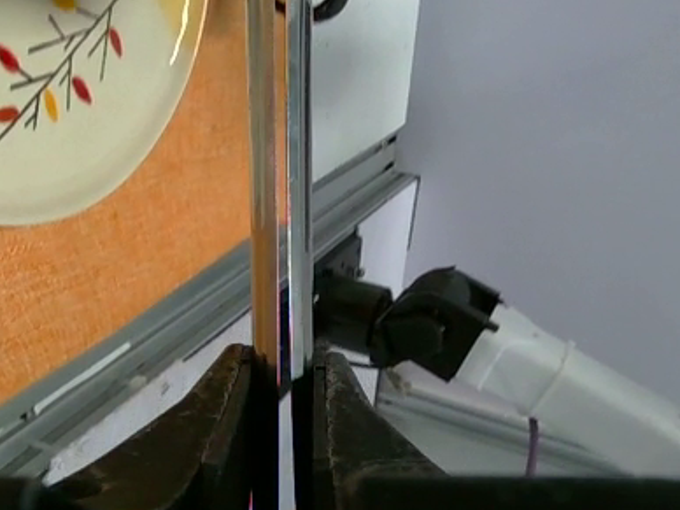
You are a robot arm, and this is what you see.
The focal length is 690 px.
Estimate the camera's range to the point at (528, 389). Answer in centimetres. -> ~52.1 cm
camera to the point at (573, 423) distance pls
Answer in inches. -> ~20.3 in
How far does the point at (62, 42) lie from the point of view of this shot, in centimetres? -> ~25.9 cm
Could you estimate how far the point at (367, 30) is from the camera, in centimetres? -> ~58.7 cm
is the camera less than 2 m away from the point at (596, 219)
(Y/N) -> Y
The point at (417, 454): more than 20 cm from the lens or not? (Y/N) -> N
